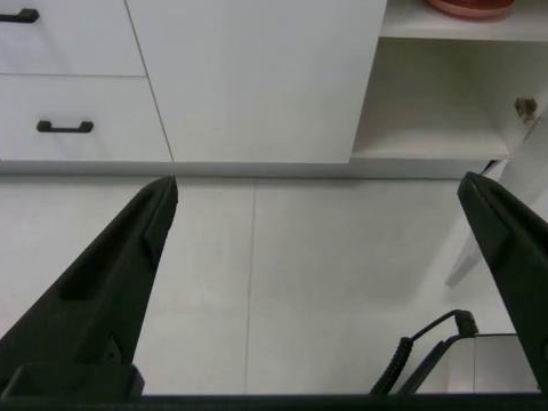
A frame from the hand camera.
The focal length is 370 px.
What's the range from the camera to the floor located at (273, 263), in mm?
Looks like 733 mm.
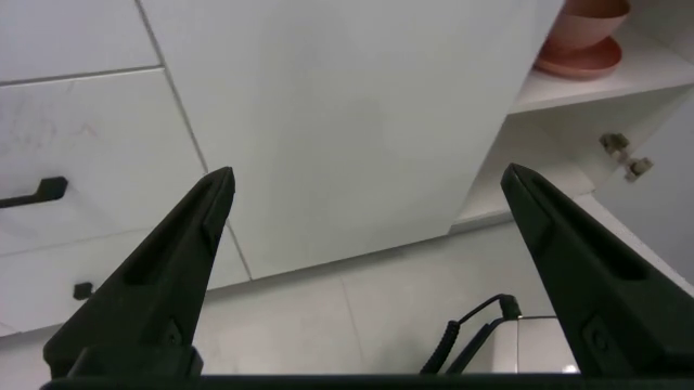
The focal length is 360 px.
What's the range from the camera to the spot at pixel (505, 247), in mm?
Looks like 751 mm.
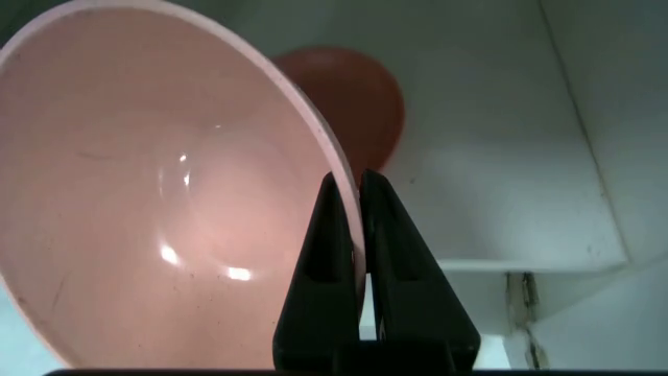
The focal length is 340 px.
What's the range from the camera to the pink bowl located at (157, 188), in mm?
Looks like 174 mm.
